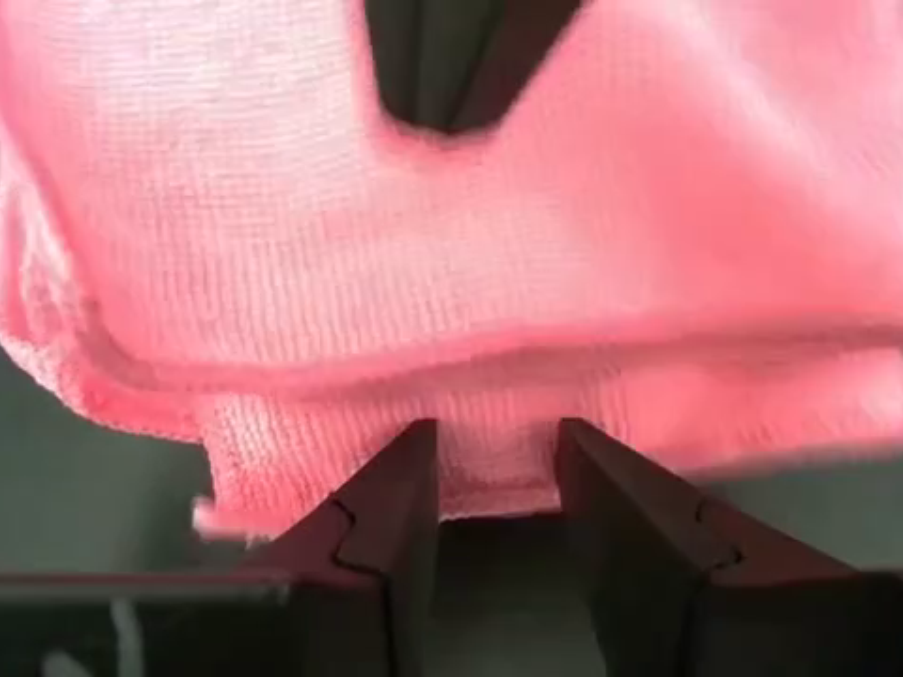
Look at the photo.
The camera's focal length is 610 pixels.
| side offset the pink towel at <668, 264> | 0.03 meters to the right |
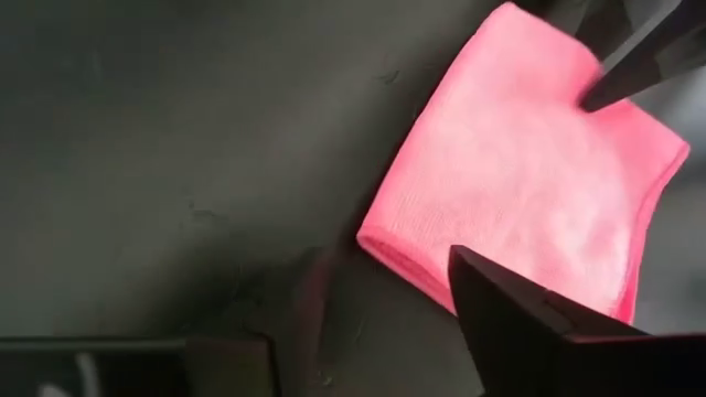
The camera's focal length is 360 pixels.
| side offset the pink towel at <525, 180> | 0.07 meters to the right |
